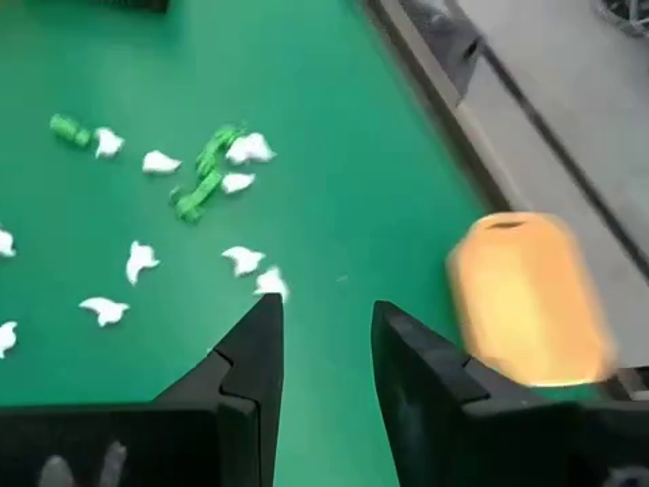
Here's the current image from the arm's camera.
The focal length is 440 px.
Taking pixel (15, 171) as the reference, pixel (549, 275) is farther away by 8.7 cm.
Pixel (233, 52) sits 49.3 cm from the camera.
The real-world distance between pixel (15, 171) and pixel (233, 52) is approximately 26.0 cm.
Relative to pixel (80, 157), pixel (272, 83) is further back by 10.0 cm.
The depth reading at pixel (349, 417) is 38.3 cm.
